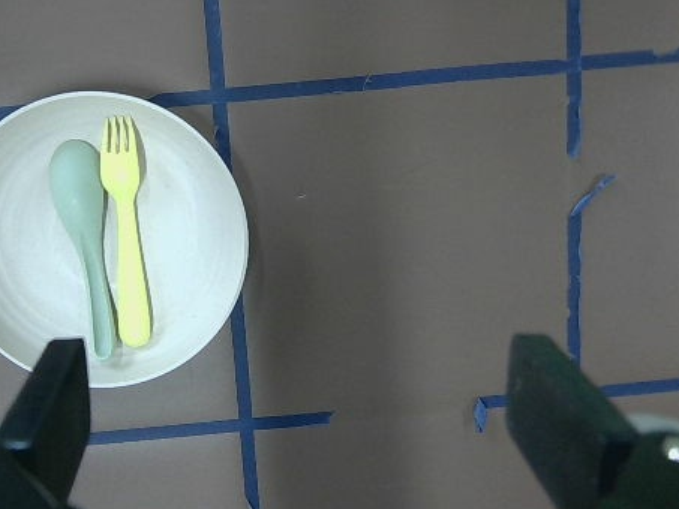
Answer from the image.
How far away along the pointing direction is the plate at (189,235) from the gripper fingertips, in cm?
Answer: 31.4 cm
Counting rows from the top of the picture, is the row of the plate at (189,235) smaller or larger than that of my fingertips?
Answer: smaller
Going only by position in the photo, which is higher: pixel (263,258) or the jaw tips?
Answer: pixel (263,258)
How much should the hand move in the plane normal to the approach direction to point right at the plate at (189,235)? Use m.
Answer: left: 0.057 m / down: 0.060 m
